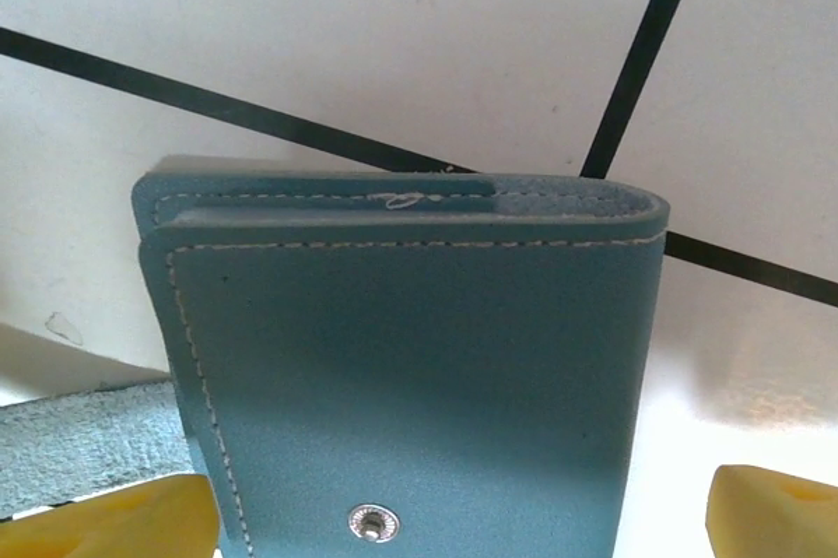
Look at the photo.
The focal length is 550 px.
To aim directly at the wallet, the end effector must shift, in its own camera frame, up.
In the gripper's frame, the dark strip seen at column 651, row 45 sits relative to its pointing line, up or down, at 0.07 meters up.
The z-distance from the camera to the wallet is 0.08 meters.
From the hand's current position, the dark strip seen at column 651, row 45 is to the right.
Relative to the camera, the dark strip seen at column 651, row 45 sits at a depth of 0.08 meters.
